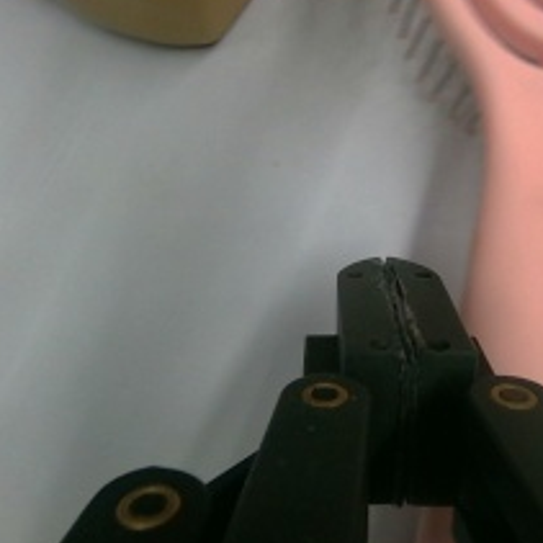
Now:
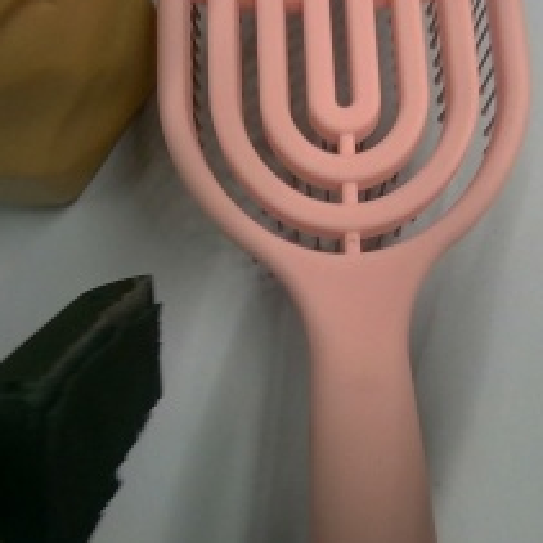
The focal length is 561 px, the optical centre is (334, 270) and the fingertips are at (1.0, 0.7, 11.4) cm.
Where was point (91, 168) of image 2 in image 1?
[239, 4]
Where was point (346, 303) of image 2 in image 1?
[539, 119]
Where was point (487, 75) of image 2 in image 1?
out of view
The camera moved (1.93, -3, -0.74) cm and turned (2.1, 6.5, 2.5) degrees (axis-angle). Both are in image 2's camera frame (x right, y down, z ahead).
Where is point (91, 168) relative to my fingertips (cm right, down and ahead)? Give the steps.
Match in image 1: (239, 4)
Lens distortion: small
Without the rotation = (239, 4) rotated by (-2.1, -6.5, -2.5) degrees = (163, 28)
Disparity in y = 28 − 168 = -140 px
Pixels from centre = 28 − 270 = -242 px
Depth = (focal length × move down − pixels from centre × move ahead) / disparity = (561 × (-3) − (-242) × (-0.74)) / (-140) = (-1683 − 179.08) / (-140) = -1862.08 / (-140) = 13.3 cm
Right of the camera = (x − centre x) × depth / focal length = (91 − 334) × 13.3 / 561 = -5.8 cm
Down from the camera = (y − centre y) × depth / focal length = (168 − 270) × 13.3 / 561 = -2.4 cm
From the fingertips = (right, down, depth) − fingertips = (-5.8, -2.4, 13.3) − (1.0, 0.7, 11.4) = (-6.8, -3.1, 1.9) cm
Between the fingers? no
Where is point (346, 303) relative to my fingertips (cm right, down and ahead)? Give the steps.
Match in image 1: (539, 119)
Lens distortion: small
Without the rotation = (539, 119) rotated by (-2.1, -6.5, -2.5) degrees = (462, 138)
Disparity in y = 138 − 303 = -165 px
Pixels from centre = 138 − 270 = -132 px
Depth = (focal length × move down − pixels from centre × move ahead) / disparity = (561 × (-3) − (-132) × (-0.74)) / (-165) = (-1683 − 97.68) / (-165) = -1780.68 / (-165) = 10.8 cm
Right of the camera = (x − centre x) × depth / focal length = (346 − 334) × 10.8 / 561 = 0.2 cm
Down from the camera = (y − centre y) × depth / focal length = (303 − 270) × 10.8 / 561 = 0.6 cm
From the fingertips = (right, down, depth) − fingertips = (0.2, 0.6, 10.8) − (1.0, 0.7, 11.4) = (-0.8, -0.1, -0.6) cm
Between the fingers? yes
